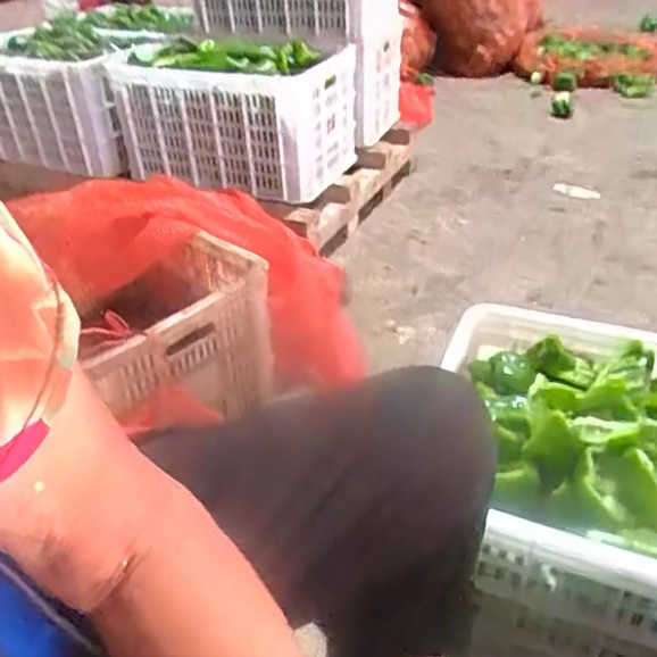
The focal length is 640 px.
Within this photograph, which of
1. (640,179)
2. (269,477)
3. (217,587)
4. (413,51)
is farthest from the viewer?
(413,51)

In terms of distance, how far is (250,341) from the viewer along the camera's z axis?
992 mm

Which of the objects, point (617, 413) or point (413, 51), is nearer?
point (617, 413)

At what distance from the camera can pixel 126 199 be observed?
3.928 feet

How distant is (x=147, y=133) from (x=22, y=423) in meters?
1.36

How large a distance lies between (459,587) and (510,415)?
191 millimetres

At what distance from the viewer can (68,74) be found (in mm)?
1454

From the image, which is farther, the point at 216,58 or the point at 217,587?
the point at 216,58

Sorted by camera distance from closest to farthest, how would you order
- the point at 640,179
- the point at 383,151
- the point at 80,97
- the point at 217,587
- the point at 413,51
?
the point at 217,587, the point at 80,97, the point at 383,151, the point at 640,179, the point at 413,51

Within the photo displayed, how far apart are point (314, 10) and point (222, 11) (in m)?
0.23

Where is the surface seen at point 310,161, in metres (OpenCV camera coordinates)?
(-0.040, -0.376, 1.455)

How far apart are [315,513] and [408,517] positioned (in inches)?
4.55

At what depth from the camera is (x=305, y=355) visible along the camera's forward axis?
1.15 metres

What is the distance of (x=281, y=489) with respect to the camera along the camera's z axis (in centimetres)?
71.2

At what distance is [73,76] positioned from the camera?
57.45 inches

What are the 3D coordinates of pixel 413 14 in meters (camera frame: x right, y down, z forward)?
(0.281, -1.043, 2.139)

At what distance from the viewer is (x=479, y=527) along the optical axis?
622 mm

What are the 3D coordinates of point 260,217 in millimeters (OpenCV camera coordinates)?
(-126, -207, 1203)

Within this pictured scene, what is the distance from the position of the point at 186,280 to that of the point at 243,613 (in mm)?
881

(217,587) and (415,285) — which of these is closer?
(217,587)

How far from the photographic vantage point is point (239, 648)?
304 mm

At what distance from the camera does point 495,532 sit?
614mm

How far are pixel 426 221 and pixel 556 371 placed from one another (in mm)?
950
